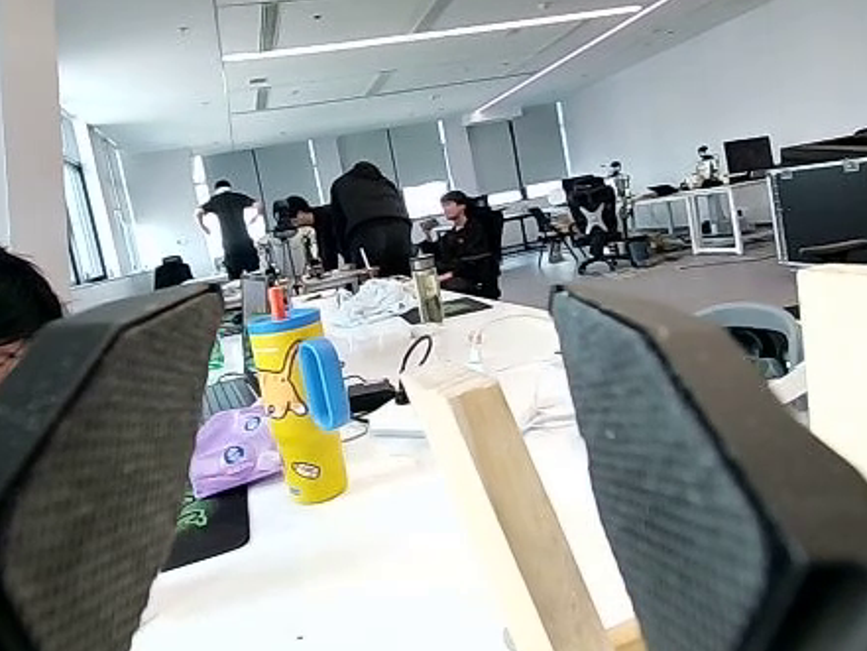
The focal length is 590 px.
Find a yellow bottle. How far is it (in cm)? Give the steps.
Location: (297, 364)
Edges: (287, 317), (325, 500)
Span in pixels = √((325 − 287)² + (500 − 317)²) = 187 px
True span ≈ 20.6 cm
Distance = focal length × true span / span in pixels = 590 × 20.6 / 187 = 65.0 cm
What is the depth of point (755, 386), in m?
0.062
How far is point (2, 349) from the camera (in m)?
0.881
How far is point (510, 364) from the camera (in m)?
1.033
